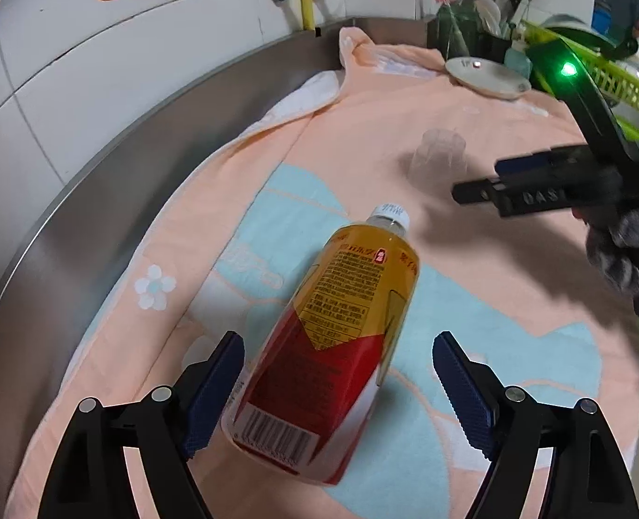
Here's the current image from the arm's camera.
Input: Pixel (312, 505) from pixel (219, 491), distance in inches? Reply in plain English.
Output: That's roughly 2.5 in.
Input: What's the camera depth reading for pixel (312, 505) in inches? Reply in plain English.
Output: 5.0 in, roughly.
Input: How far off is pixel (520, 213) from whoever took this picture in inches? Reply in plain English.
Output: It's 5.6 in away.
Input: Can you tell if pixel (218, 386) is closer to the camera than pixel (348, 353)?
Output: yes
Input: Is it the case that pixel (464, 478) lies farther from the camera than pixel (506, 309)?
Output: no
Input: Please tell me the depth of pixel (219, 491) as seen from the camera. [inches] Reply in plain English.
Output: Approximately 5.3 in.
